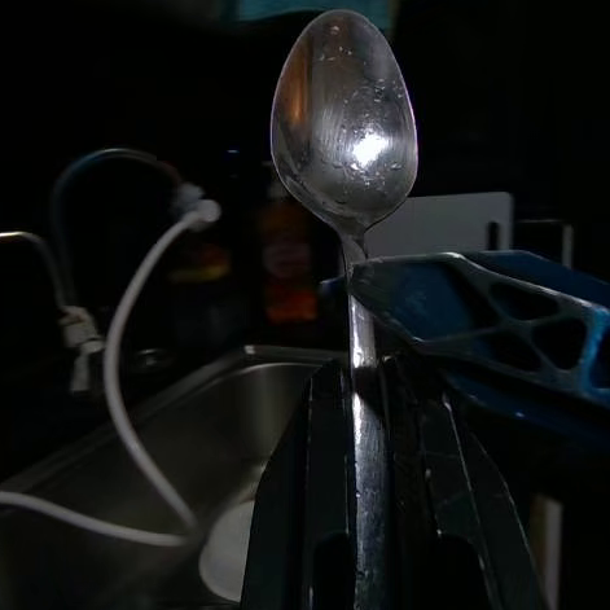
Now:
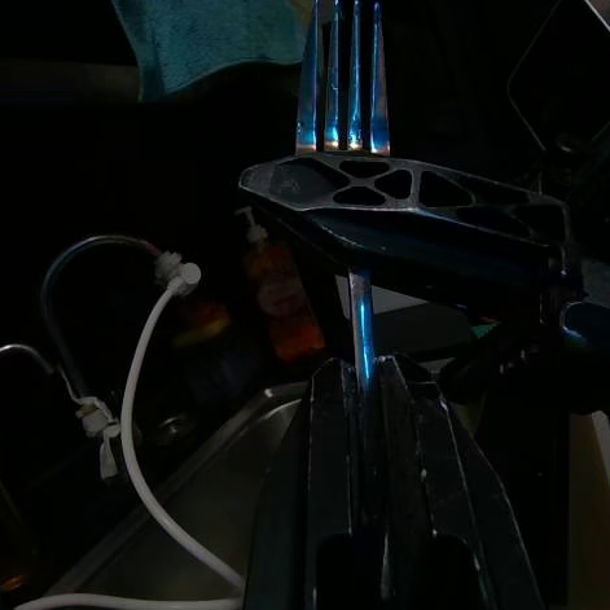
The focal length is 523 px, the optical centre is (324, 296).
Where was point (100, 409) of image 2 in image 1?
[85, 322]
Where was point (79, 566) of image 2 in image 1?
[32, 469]
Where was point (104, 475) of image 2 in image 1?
[74, 388]
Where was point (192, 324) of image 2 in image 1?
[193, 262]
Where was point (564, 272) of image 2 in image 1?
moved
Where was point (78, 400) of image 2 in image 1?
[65, 308]
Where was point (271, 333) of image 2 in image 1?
[267, 291]
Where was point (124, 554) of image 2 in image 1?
[79, 469]
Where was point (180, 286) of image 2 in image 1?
[195, 221]
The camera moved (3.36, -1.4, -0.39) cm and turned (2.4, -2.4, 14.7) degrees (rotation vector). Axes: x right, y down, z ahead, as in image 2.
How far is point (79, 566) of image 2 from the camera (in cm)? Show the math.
Match in image 1: (32, 469)
Lens distortion: small
With the camera's turn undone = (32, 469) rotated by (-2.4, 2.4, -14.7) degrees = (111, 556)
Parallax in x = 111 − 79 = 32 px
Pixels from centre = 111 − 324 = -213 px
Depth = (focal length × move right − pixels from centre × move ahead) ÷ parallax = (523 × 3.36 − (-213) × (-0.39)) ÷ 32 = (1757.28 − 83.07) ÷ 32 = 1674.21 ÷ 32 = 52.3 cm
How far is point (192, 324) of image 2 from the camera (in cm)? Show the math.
Match in image 1: (193, 262)
Lens distortion: small
With the camera's turn undone = (193, 262) rotated by (-2.4, 2.4, -14.7) degrees = (214, 315)
Parallax in x = 214 − 192 = 22 px
Pixels from centre = 214 − 324 = -110 px
Depth = (focal length × move right − pixels from centre × move ahead) ÷ parallax = (523 × 3.36 − (-110) × (-0.39)) ÷ 22 = (1757.28 − 42.9) ÷ 22 = 1714.38 ÷ 22 = 77.9 cm
